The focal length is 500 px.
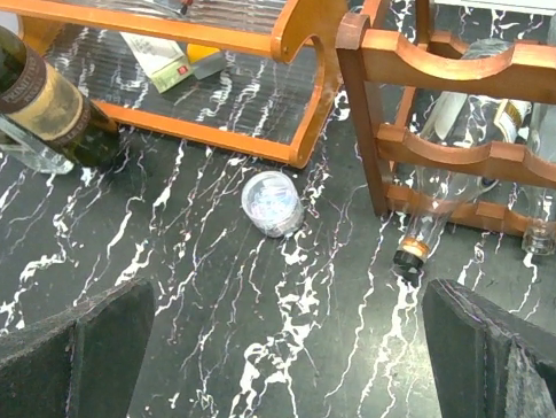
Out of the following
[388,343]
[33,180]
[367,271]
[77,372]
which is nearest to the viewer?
[77,372]

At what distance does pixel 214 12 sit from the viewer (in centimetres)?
52.2

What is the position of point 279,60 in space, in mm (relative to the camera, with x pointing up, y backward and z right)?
(140, -477, 2)

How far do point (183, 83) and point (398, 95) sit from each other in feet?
0.967

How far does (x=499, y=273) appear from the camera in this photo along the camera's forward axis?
1.592 feet

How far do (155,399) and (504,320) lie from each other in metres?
0.496

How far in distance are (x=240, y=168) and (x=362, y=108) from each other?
0.277m

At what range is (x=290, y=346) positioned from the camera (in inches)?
20.21

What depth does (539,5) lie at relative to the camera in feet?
1.962

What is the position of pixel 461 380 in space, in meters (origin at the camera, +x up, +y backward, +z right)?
(-0.040, -0.111, 0.043)

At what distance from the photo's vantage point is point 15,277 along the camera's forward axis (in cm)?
64.6

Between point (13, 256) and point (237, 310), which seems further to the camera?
point (13, 256)

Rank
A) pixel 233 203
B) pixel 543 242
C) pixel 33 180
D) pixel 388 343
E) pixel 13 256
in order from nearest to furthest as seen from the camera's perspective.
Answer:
pixel 543 242 → pixel 388 343 → pixel 233 203 → pixel 13 256 → pixel 33 180

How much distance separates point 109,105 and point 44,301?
0.876 ft

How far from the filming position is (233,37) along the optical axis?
0.493 meters

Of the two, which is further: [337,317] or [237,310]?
[237,310]

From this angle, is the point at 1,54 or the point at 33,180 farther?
the point at 33,180

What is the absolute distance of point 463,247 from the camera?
0.506 meters

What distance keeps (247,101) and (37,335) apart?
58.6 centimetres

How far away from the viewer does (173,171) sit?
2.123ft

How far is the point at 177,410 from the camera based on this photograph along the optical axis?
51.8cm

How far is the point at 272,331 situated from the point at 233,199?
16.9cm

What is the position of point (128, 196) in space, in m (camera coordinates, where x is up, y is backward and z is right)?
(0.015, -0.649, -0.188)
